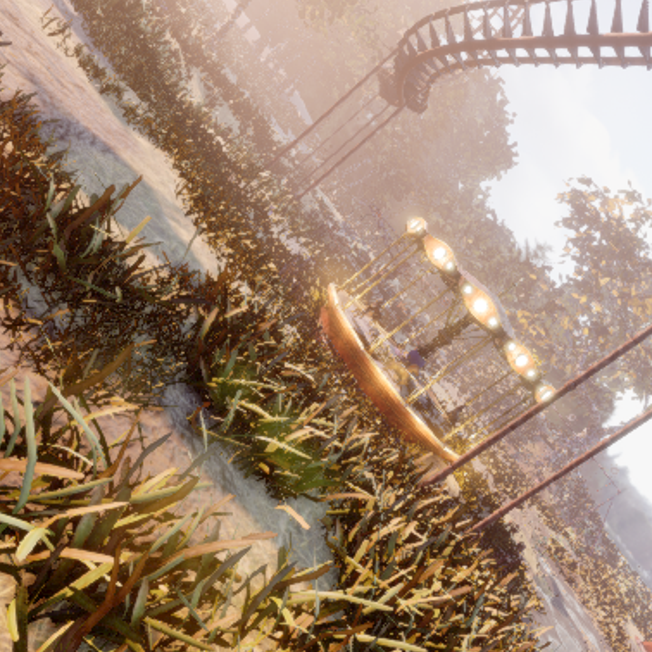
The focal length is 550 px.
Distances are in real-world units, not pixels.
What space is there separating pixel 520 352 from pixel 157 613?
14000mm

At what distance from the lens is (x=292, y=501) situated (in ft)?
22.0

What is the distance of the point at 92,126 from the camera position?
33.1 ft

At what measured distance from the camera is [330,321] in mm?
18182

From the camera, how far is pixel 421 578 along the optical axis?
5959mm

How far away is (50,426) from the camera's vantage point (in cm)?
399

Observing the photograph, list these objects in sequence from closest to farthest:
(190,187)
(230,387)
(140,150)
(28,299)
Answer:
(28,299) → (230,387) → (140,150) → (190,187)

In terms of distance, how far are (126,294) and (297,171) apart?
39550mm

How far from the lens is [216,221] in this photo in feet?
37.9

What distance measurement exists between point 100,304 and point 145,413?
4.28 ft

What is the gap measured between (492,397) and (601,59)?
1787 inches

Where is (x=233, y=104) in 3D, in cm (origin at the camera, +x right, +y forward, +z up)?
(-536, 3497, 1305)

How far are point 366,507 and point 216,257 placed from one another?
587cm

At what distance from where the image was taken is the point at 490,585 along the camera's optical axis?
881cm

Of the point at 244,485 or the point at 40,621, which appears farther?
the point at 244,485

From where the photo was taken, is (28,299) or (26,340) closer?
(26,340)

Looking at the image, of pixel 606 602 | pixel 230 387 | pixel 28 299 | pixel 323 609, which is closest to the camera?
pixel 323 609

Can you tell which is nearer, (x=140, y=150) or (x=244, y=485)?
(x=244, y=485)

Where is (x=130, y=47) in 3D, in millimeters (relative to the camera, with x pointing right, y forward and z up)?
(-5614, 17395, 7994)

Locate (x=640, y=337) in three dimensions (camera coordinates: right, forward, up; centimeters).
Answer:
(562, 946, -23)

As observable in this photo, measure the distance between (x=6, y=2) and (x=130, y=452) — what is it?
9802 millimetres

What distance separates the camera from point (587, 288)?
5955 cm

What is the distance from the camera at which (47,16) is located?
12.5m
